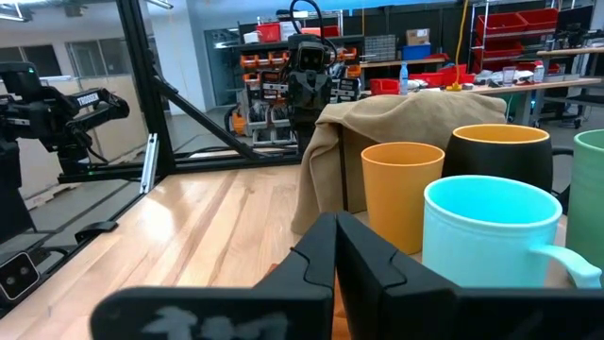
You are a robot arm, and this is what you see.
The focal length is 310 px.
the surface at x=77, y=25 or the surface at x=92, y=200 farther away	the surface at x=77, y=25
the surface at x=123, y=134 camera range	3.40 metres
the surface at x=77, y=25–the surface at x=222, y=93 distance	2.20 metres
closer to viewer the surface at x=110, y=39 vs the surface at x=222, y=93	the surface at x=110, y=39
the surface at x=228, y=68 depth estimate	5.16 metres
camera depth of the surface at x=295, y=161	0.76 metres
